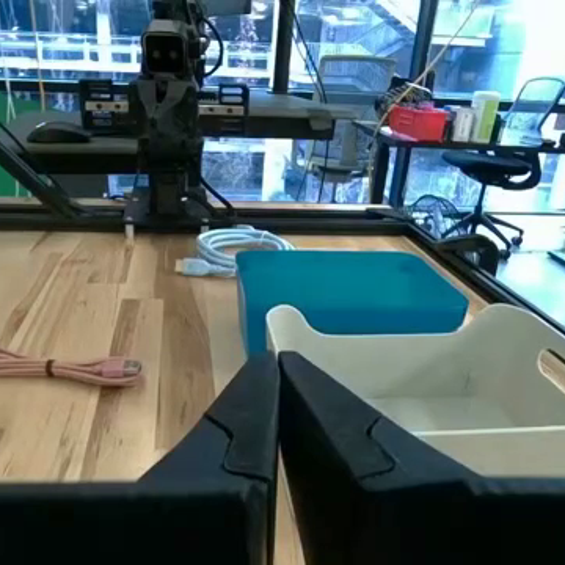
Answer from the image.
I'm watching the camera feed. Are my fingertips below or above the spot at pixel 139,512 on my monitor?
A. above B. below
A. above
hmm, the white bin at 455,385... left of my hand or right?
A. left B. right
B. right
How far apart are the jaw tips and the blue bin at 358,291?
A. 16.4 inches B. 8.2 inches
A. 16.4 inches
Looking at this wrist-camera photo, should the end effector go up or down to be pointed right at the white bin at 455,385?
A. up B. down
B. down
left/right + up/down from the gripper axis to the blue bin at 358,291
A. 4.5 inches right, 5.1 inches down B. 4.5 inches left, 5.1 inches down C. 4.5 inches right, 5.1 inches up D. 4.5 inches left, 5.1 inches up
A. 4.5 inches right, 5.1 inches down
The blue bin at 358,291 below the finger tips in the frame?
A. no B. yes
A. no
